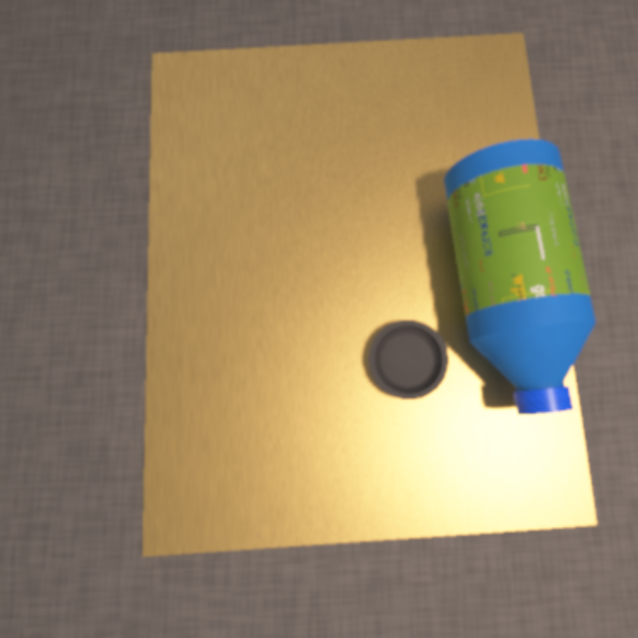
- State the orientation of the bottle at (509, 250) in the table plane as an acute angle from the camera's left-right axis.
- 84°
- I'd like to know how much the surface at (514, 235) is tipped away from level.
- 19°
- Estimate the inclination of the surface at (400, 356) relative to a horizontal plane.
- 0°
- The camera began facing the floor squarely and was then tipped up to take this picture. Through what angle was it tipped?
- 11°
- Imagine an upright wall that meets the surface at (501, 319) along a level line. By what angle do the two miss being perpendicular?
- 44°
